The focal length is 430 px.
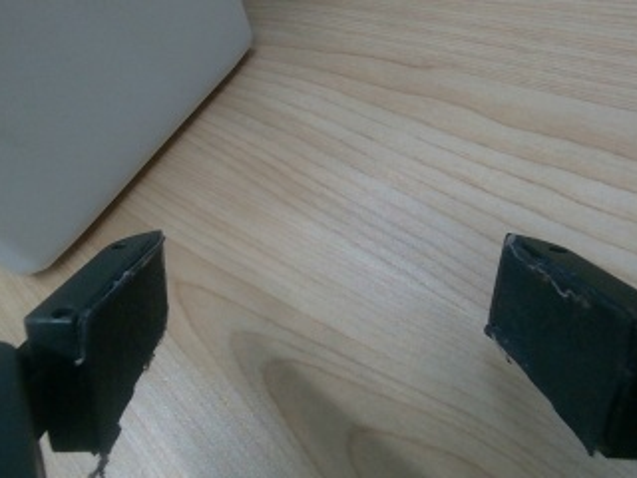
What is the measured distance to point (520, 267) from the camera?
0.085 meters

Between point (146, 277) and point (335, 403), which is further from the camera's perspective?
point (335, 403)

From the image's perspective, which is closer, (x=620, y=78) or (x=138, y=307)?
(x=138, y=307)

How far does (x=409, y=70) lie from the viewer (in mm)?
179

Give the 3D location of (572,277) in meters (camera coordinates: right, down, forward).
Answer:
(0.042, 0.006, 0.074)

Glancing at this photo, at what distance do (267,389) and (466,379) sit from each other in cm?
5.2

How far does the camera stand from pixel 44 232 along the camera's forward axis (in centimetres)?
15.4

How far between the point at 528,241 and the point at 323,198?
0.077m

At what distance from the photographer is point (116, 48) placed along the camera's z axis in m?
0.152

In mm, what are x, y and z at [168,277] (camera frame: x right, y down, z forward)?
(-53, 14, 149)

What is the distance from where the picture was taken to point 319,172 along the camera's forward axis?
6.27 inches

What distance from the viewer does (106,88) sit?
15.4cm

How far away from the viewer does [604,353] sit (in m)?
0.068

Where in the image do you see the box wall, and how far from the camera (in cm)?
(44, 110), 13.9 cm

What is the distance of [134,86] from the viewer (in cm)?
16.3

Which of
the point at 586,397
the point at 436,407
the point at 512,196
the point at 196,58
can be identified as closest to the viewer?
the point at 586,397

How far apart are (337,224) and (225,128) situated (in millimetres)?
77

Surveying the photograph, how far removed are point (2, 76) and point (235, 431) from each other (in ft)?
0.417
